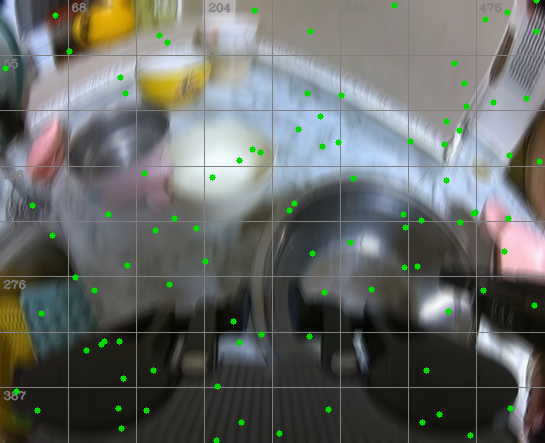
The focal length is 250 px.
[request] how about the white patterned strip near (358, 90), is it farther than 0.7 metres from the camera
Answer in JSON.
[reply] {"answer": false}
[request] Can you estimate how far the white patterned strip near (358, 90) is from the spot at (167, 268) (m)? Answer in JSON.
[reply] {"answer_m": 0.370}
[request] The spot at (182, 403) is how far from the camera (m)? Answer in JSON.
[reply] {"answer_m": 0.044}
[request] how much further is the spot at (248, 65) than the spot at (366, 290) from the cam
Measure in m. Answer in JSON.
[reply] {"answer_m": 0.216}
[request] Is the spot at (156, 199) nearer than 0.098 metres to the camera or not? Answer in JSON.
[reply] {"answer": false}
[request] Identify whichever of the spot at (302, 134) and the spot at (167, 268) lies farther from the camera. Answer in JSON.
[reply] {"answer": "spot at (302, 134)"}
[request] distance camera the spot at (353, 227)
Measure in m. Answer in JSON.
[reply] {"answer_m": 0.203}
